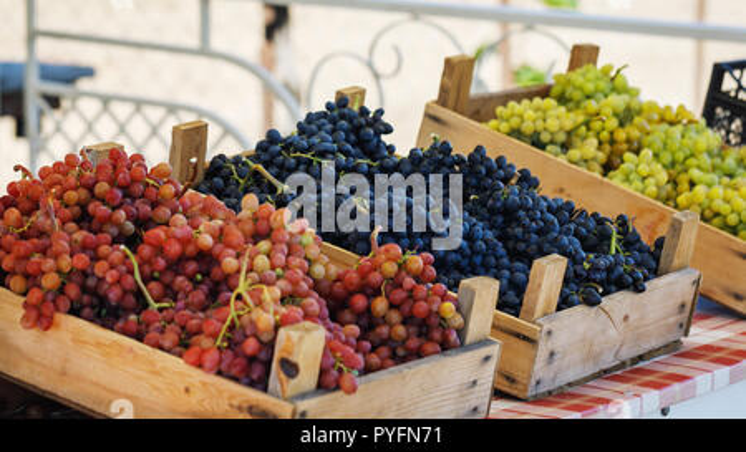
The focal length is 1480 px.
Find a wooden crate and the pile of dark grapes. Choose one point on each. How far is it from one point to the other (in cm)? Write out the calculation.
Wooden crate: pixel (589, 328), depth ≈ 126.1 cm
Pile of dark grapes: pixel (486, 207), depth ≈ 134.7 cm
Offset in the image plane ≈ 13.2 cm
Depth offset = 134.7 − 126.1 = 8.6 cm
Distance = √(offset in the image plane² + depth offset²) = √(13.2² + 8.6²) = 15.8 cm
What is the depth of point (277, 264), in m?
1.083
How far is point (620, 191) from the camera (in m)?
1.523
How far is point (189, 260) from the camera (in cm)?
110.5
